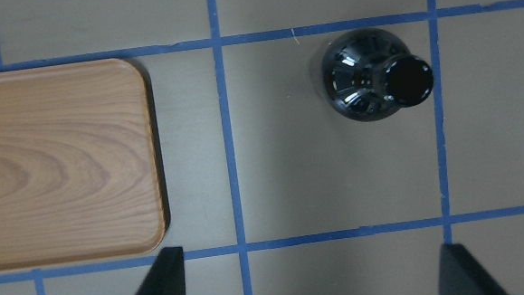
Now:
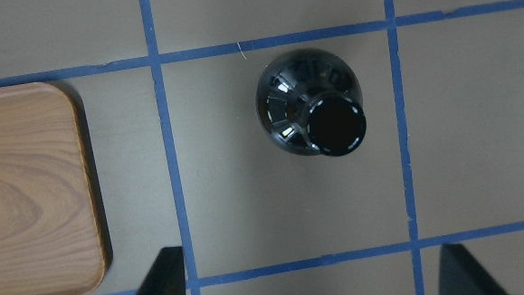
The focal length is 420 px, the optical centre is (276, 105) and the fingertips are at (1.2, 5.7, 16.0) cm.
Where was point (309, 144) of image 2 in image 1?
[386, 97]
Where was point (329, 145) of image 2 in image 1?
[404, 97]
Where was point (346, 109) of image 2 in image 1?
[418, 67]
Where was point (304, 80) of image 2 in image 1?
[367, 53]
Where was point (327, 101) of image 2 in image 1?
[400, 62]
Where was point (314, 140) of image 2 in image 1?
[391, 92]
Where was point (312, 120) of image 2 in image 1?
[389, 78]
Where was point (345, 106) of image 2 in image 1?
[417, 64]
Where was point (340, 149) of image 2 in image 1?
[415, 99]
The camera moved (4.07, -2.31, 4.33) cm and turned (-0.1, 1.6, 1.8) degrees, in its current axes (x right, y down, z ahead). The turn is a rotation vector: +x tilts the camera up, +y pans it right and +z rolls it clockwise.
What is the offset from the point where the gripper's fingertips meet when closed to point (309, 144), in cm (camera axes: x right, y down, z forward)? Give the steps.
Match in image 1: (386, 97)
Lens distortion: small
With the camera's turn undone = (386, 97) rotated by (0.1, -1.6, -1.8) degrees = (373, 93)
Shift in x = 373 - 309 = 64 px
Pixels from centre = 373 - 276 = 97 px
Depth = (focal length * move right - pixels from centre * move ahead) / shift = (420 * 4.07 - 97 * 4.33) / 64 = (1709.4 - 420.01) / 64 = 1289.39 / 64 = 20.1 cm
Right of the camera = (x - centre x) * depth / focal length = (309 - 276) * 20.1 / 420 = 1.6 cm
Down from the camera = (y - centre y) * depth / focal length = (144 - 105) * 20.1 / 420 = 1.9 cm
Offset = (right, down, depth) - fingertips = (1.6, 1.9, 20.1) - (1.2, 5.7, 16.0) = (0.4, -3.8, 4.1) cm
Between the fingers? no
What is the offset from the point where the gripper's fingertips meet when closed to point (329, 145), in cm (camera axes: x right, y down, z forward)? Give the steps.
Match in image 1: (404, 97)
Lens distortion: small
With the camera's turn undone = (404, 97) rotated by (0.1, -1.6, -1.8) degrees = (391, 93)
Shift in x = 391 - 329 = 62 px
Pixels from centre = 391 - 276 = 115 px
Depth = (focal length * move right - pixels from centre * move ahead) / shift = (420 * 4.07 - 115 * 4.33) / 62 = (1709.4 - 497.95) / 62 = 1211.45 / 62 = 19.5 cm
Right of the camera = (x - centre x) * depth / focal length = (329 - 276) * 19.5 / 420 = 2.5 cm
Down from the camera = (y - centre y) * depth / focal length = (145 - 105) * 19.5 / 420 = 1.9 cm
Offset = (right, down, depth) - fingertips = (2.5, 1.9, 19.5) - (1.2, 5.7, 16.0) = (1.3, -3.8, 3.5) cm
Between the fingers? no
